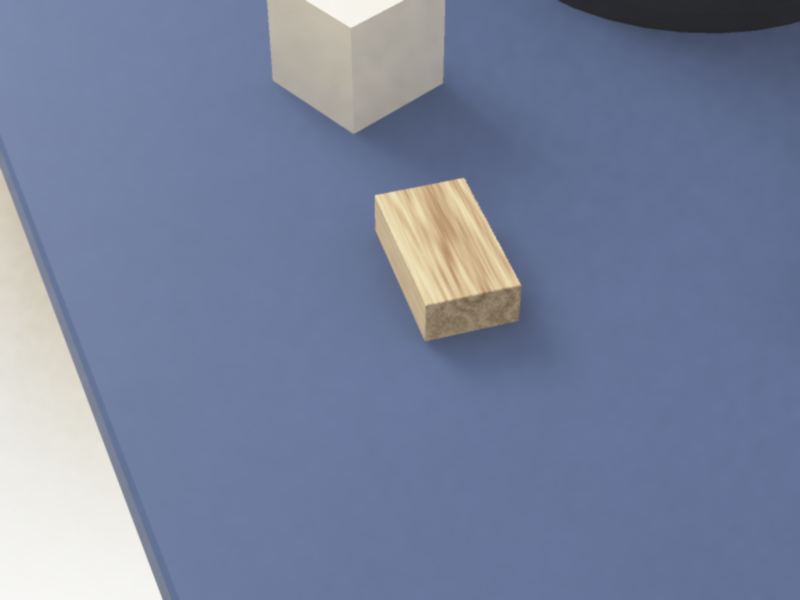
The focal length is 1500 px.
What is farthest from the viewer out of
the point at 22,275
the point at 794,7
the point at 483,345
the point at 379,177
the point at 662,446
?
the point at 22,275

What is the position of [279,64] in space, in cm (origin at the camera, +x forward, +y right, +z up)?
(63.5, -5.1, 10.0)

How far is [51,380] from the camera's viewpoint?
1.754 meters

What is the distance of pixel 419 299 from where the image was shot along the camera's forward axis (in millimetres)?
526

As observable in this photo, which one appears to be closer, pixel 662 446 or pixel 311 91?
pixel 662 446

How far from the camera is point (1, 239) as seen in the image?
1934mm

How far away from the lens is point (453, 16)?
2.234 feet

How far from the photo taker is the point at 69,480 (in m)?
1.646

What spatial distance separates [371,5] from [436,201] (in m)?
0.091

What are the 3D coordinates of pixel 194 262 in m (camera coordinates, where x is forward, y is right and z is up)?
(0.561, -0.077, 0.014)

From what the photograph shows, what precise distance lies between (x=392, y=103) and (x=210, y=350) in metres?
0.154

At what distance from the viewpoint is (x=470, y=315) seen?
52.9cm

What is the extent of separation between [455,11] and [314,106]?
0.096 meters

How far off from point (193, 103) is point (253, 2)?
3.16 inches

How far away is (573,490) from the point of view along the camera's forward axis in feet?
1.584

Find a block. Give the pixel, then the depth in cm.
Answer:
(446, 259), 53.6 cm

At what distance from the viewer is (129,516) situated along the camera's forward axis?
1610 millimetres

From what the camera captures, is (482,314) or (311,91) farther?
(311,91)
